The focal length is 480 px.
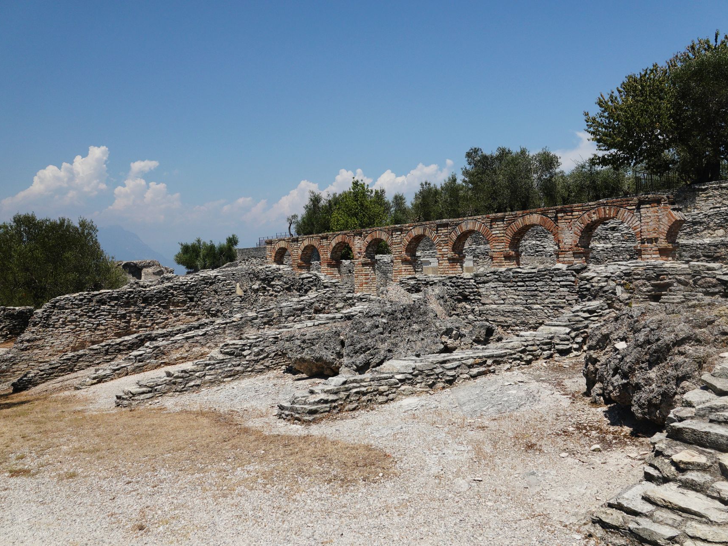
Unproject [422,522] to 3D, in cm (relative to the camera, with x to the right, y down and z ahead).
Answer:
(57, 244, 466)

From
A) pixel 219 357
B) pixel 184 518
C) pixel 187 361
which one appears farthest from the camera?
pixel 187 361

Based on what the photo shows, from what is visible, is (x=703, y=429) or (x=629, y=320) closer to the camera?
(x=703, y=429)

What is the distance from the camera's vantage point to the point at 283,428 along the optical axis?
802 cm

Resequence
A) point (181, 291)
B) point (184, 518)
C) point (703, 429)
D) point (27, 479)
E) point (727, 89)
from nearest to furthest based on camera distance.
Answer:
1. point (703, 429)
2. point (184, 518)
3. point (27, 479)
4. point (181, 291)
5. point (727, 89)

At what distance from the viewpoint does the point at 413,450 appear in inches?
254

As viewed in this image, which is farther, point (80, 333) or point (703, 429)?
point (80, 333)

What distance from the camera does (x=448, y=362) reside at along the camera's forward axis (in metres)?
9.40

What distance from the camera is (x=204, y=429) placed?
832cm

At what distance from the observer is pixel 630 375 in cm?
641

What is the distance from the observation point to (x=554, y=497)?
15.9ft

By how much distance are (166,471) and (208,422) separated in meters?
2.32

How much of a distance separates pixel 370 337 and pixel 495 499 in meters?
6.49

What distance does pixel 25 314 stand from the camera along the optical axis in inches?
799

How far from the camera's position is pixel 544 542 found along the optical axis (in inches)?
162

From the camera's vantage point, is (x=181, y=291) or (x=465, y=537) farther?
(x=181, y=291)

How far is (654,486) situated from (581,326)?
7.07 metres

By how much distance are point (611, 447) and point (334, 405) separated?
4393 mm

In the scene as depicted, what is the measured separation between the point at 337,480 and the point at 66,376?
1214cm

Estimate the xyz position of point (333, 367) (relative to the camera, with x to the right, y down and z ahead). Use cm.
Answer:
(-69, 217, 1096)

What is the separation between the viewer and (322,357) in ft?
35.9

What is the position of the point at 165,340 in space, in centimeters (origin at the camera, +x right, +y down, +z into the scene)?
(-602, 204, 1469)

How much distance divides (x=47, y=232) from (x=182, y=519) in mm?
30178
